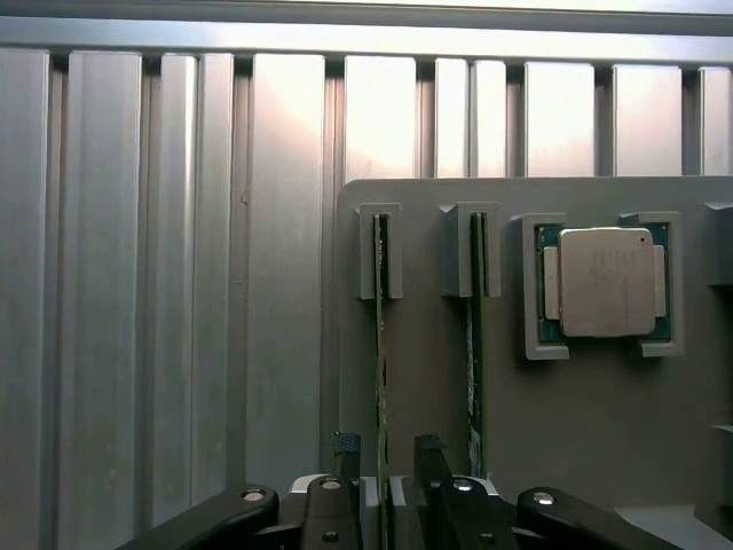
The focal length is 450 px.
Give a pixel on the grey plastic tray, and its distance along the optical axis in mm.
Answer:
(597, 435), 188 mm

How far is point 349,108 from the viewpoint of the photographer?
0.646ft

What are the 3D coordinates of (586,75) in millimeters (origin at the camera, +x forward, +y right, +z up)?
(200, 99, 92)

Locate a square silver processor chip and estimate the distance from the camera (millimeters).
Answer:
(604, 282), 176 millimeters

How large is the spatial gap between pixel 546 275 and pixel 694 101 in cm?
11.6

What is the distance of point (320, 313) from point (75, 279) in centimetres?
10.6

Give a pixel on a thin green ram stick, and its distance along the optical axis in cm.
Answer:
[381,345], 17.4 cm

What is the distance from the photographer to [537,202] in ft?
0.63

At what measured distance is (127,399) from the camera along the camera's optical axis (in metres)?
0.19

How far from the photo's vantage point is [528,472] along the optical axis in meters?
0.19

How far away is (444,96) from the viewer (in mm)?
198

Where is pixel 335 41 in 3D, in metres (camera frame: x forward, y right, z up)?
(0.197, -0.013, 0.105)

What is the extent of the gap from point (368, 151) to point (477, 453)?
0.431 ft

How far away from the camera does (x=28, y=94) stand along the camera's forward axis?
0.19 m

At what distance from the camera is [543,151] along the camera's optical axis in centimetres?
19.8

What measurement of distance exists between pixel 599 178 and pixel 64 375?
24.5 cm

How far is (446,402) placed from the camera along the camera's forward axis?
187 mm

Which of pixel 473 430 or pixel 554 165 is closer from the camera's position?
pixel 473 430
